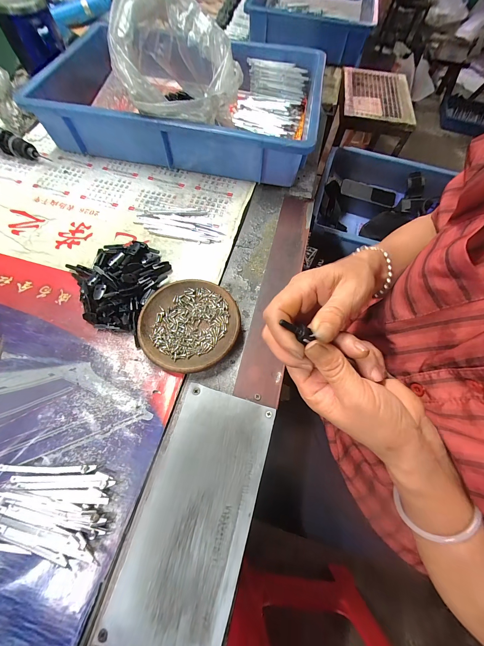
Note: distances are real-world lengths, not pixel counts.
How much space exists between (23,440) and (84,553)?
0.398 feet

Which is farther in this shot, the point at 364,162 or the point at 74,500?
the point at 364,162

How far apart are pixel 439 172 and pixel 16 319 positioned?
2.827ft

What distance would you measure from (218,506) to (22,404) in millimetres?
227

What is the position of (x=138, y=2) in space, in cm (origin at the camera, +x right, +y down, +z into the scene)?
(-12.9, -40.0, 31.9)

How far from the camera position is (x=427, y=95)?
165.8 centimetres

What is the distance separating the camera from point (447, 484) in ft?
0.665

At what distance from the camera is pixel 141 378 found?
0.925 ft

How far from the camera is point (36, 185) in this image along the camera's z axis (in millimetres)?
399

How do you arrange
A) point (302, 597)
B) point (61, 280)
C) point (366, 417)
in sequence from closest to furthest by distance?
1. point (366, 417)
2. point (61, 280)
3. point (302, 597)

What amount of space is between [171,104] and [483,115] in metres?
2.194

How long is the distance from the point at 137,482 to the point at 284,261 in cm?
31.1

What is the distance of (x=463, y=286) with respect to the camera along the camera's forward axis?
0.727 feet

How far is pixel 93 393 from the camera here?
27.4 centimetres

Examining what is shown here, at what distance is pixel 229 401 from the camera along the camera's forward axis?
270mm

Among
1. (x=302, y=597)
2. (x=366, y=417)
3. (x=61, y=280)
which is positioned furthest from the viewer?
(x=302, y=597)

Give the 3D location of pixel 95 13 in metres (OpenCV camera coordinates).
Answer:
(-0.341, -0.719, 0.596)

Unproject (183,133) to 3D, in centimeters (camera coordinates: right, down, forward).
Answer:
(-8.4, -27.1, 36.6)

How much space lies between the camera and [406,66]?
1678 millimetres

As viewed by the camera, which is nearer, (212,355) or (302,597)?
(212,355)

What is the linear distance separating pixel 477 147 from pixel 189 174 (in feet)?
1.199

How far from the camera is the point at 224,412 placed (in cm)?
26.4

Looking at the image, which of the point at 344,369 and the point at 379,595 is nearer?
the point at 344,369
